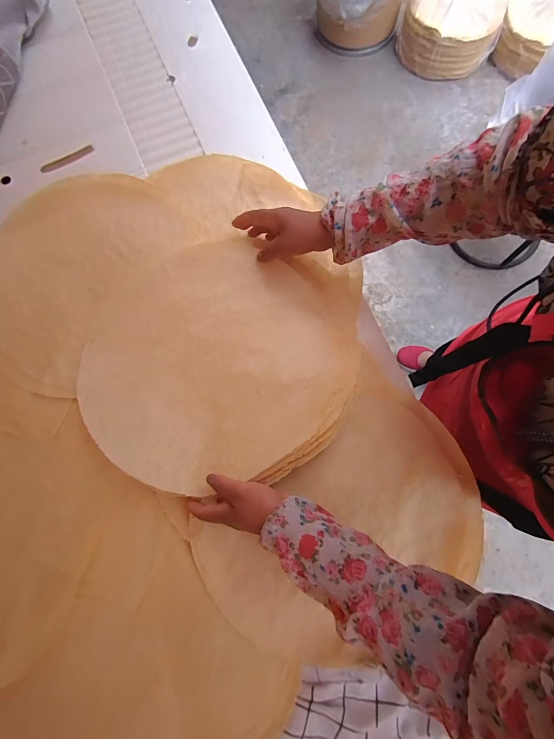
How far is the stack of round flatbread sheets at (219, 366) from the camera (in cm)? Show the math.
Edges: (78, 368), (358, 368)
Real size: about 39.5 cm
Size in the image = 358 - 78 = 280 px
Focal length: about 340 px
Depth = focal length * real size / size in the image = 340 * 39.5 / 280 = 48.0 cm
